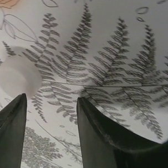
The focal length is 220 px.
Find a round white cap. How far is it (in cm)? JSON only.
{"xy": [18, 78], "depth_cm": 16.0}
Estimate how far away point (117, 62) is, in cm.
11.8
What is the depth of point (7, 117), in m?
0.102
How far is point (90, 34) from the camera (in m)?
0.115
